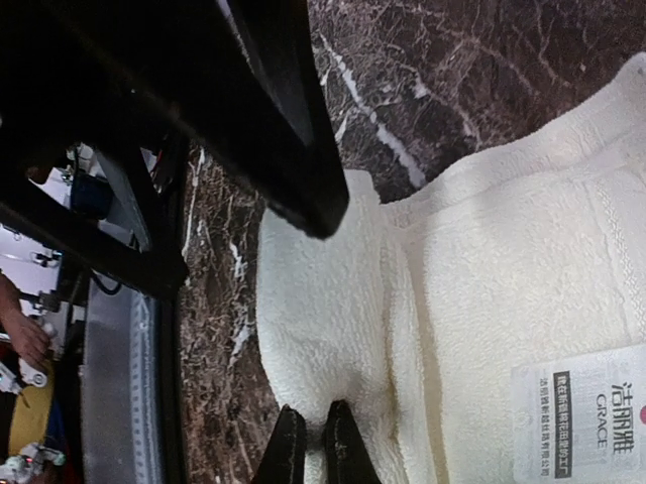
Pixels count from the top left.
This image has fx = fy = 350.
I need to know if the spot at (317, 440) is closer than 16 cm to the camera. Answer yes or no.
Yes
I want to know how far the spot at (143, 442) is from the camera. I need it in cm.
24.9 cm
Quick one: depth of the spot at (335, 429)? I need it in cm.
7.7 cm
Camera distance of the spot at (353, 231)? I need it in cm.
9.4 cm
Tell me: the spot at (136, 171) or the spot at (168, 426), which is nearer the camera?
The spot at (136, 171)
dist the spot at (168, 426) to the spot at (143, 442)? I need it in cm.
6.0 cm
